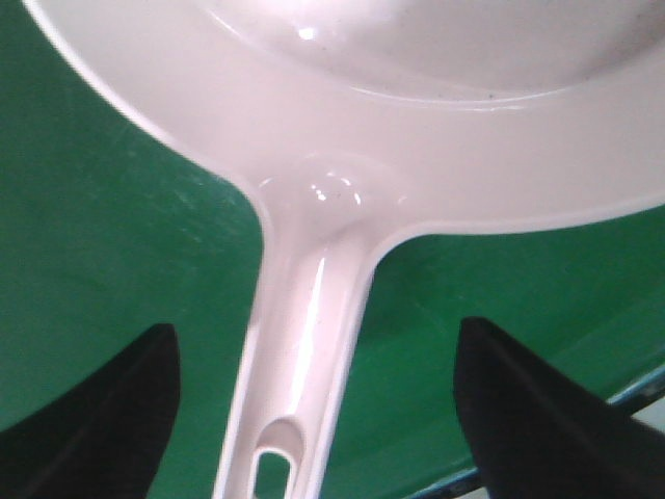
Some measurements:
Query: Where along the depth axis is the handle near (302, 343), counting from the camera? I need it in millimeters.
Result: 140 mm
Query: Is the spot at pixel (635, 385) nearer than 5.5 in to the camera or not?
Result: no
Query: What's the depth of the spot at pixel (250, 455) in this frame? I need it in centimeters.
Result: 15.2 cm
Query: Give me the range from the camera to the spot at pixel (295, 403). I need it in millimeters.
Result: 146 mm
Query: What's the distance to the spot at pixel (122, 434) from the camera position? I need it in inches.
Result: 3.6 in
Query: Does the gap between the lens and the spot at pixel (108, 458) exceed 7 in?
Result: no
